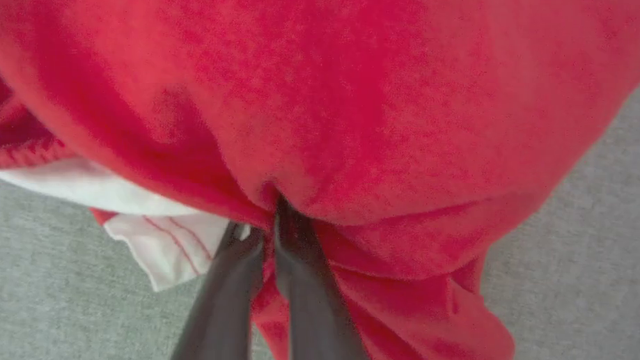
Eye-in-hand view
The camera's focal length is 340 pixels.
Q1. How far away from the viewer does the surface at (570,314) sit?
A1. 14.6 cm

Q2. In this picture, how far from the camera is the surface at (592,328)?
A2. 14.9 cm

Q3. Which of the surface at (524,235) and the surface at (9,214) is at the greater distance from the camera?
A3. The surface at (524,235)

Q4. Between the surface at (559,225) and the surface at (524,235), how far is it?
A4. 1.5 cm

